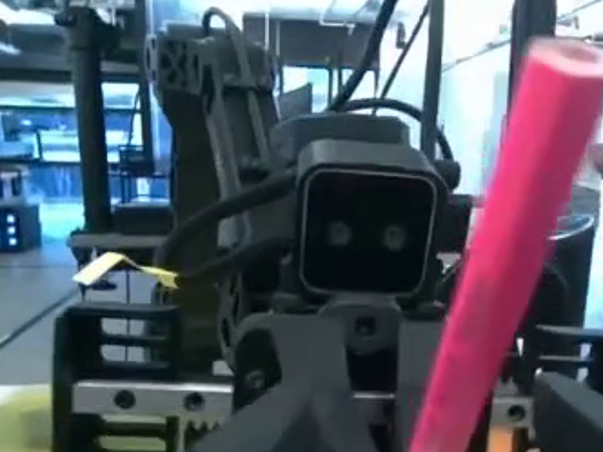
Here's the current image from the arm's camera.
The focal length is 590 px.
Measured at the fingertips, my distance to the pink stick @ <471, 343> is 34 mm.
